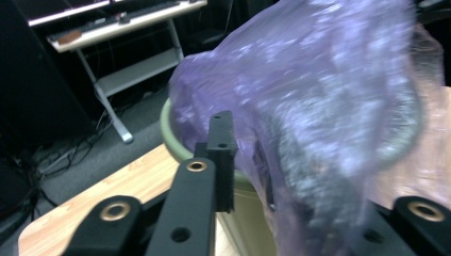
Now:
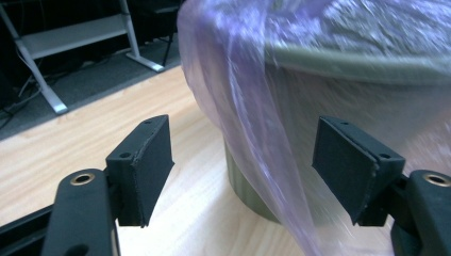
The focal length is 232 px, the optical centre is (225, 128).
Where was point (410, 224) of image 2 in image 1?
on the gripper
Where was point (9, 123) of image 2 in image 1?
[90, 152]
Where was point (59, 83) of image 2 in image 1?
[125, 114]
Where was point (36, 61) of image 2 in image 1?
[108, 98]
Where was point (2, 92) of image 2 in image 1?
[85, 127]
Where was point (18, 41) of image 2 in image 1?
[95, 83]
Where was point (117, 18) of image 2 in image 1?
[170, 52]
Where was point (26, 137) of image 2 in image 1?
[107, 183]
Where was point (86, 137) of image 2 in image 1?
[151, 182]
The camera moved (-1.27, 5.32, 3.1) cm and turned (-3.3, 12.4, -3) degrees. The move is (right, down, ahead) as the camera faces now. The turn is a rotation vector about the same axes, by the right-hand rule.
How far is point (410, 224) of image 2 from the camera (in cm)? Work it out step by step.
Same point in image 1: it moves with the camera, so can't triangulate
Estimated depth ~ 6.2 cm
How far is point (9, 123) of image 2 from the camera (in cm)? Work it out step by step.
Same point in image 1: (90, 152)
Lens distortion: small
Without the rotation = (90, 152) rotated by (3.3, -12.4, 3) degrees = (11, 132)
Shift in y = 132 - 123 = 9 px, too small to triangulate
Estimated depth ~ 138.0 cm
